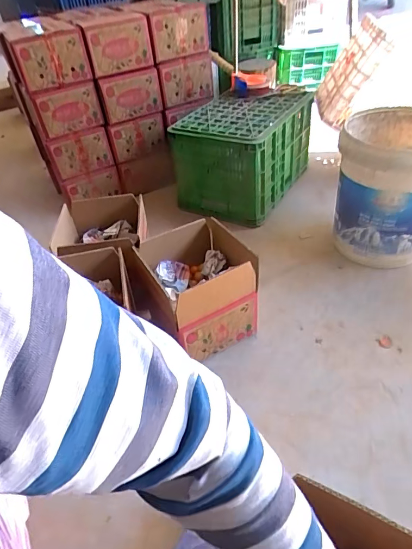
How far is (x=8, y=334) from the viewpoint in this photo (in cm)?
16.7

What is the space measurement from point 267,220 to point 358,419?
2.341 ft

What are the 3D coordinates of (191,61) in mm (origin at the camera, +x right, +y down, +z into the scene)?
(-49, -728, 1320)

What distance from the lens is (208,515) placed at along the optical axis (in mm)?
292

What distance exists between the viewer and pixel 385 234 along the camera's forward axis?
3.376 ft

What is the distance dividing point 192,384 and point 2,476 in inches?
4.80

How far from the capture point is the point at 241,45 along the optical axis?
188.8 centimetres

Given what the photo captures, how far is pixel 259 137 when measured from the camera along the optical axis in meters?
1.140

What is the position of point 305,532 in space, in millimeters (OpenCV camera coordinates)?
(76, 197, 294)

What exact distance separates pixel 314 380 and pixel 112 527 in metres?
0.493

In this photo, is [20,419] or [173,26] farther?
[173,26]

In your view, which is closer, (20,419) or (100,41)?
(20,419)

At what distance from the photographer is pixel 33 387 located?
0.180 m

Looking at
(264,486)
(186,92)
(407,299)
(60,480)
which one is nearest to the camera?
(60,480)

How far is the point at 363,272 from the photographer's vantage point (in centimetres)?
109.6

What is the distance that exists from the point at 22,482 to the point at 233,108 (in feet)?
4.272

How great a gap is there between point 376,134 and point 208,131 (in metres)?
0.502

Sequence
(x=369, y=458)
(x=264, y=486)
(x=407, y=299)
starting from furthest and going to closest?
(x=407, y=299), (x=369, y=458), (x=264, y=486)

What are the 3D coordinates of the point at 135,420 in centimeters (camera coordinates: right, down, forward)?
(-4.2, 8.6, 22.8)

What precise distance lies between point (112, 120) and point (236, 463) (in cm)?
127.0

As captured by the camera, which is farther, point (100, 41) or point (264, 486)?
point (100, 41)

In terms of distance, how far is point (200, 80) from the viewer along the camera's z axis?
4.375 feet

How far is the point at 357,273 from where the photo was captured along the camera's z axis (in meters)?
1.095
